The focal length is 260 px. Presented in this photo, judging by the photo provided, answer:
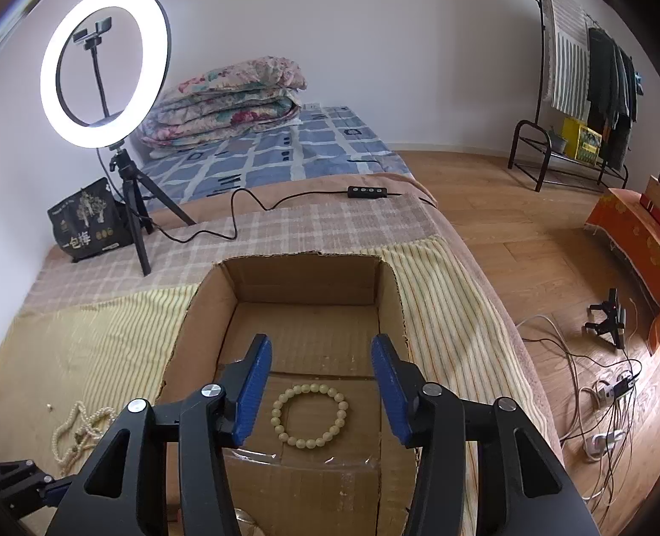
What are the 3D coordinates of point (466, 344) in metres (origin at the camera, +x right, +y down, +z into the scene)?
(0.133, 0.073, 0.221)

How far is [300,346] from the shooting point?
9.15 inches

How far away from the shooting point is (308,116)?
1075 mm

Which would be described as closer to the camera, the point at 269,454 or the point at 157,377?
the point at 269,454

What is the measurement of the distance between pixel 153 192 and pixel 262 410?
14.54 inches

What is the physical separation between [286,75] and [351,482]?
1090 mm

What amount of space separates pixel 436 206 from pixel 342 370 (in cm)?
37.7

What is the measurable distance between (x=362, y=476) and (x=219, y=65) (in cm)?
164.7

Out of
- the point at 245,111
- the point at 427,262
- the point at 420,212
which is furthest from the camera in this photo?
the point at 245,111

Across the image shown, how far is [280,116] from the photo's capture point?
2.981ft

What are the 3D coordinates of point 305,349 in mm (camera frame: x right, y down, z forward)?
(-22, 74, 230)

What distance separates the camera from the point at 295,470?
152mm

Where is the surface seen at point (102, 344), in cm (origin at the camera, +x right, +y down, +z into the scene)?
(-30.2, 10.0, 23.7)

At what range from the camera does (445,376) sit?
0.667 feet

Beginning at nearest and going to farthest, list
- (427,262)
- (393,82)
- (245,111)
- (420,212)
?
(427,262), (420,212), (245,111), (393,82)

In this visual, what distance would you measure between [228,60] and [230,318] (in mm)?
1459

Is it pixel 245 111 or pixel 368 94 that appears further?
pixel 368 94

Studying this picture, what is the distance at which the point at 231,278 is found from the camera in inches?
9.95

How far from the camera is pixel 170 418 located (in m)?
0.060

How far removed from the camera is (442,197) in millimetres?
1064

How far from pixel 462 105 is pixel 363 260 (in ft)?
5.489

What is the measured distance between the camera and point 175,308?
0.278m
